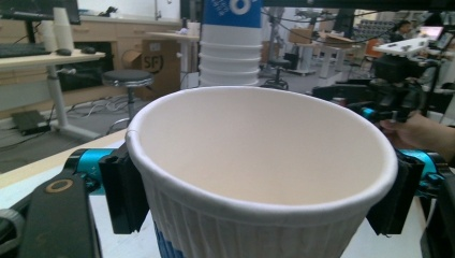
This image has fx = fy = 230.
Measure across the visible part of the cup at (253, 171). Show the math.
Real size ≈ 6.5 cm
Edges: (140, 171), (396, 171)
Apparent size = 396 - 140 = 256 px
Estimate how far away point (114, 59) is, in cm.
258.4
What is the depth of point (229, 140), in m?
0.104
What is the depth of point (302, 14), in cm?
416.9
